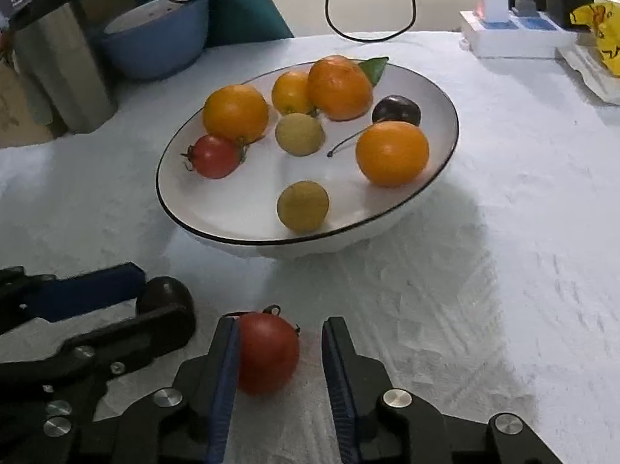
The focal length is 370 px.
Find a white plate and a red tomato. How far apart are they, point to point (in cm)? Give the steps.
White plate: pixel (229, 212), depth ≈ 20.9 cm
Red tomato: pixel (212, 155), depth ≈ 22.0 cm
Difference in the image plane ≈ 3.8 cm
Depth difference = 22.0 - 20.9 = 1.1 cm
Distance = sqrt(difference in the image plane^2 + depth difference^2) = sqrt(3.8^2 + 1.1^2) = 4.0 cm
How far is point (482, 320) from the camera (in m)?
0.131
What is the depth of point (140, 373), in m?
0.159
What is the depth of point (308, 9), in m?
1.669
